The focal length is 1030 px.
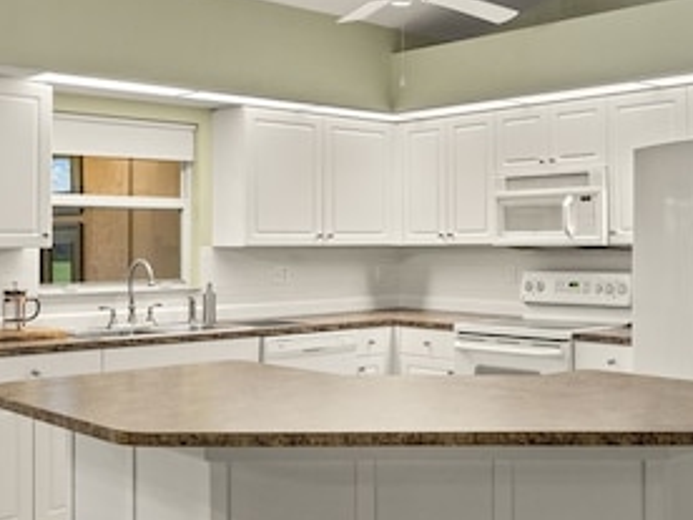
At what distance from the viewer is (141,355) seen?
484 centimetres

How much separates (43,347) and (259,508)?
2.20 meters

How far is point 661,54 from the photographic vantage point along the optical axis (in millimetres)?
4691

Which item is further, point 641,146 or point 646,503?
point 641,146

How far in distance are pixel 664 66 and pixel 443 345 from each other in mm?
1889

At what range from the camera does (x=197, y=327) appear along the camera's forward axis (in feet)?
18.0

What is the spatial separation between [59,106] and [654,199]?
2948mm

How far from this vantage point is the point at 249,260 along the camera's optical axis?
237 inches

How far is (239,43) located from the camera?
5395 millimetres

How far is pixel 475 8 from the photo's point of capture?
4.08 metres

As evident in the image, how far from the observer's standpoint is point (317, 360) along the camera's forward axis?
18.2 feet

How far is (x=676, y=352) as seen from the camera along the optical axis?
410cm

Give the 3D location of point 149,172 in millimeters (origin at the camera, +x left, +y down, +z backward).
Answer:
(1069, -485, -5824)

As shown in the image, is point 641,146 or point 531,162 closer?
point 641,146

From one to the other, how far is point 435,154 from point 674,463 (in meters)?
3.73

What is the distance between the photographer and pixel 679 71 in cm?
462

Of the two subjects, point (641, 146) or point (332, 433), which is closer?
point (332, 433)

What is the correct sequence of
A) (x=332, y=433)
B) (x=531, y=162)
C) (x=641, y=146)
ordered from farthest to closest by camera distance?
(x=531, y=162) > (x=641, y=146) > (x=332, y=433)

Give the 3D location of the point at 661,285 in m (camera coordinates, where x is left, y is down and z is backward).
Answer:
(-1.30, 0.10, -4.16)

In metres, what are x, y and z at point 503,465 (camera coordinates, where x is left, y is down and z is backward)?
(-0.39, 0.51, -2.55)

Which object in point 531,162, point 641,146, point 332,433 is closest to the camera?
point 332,433

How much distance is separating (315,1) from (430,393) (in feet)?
10.8

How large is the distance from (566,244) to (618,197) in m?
0.42
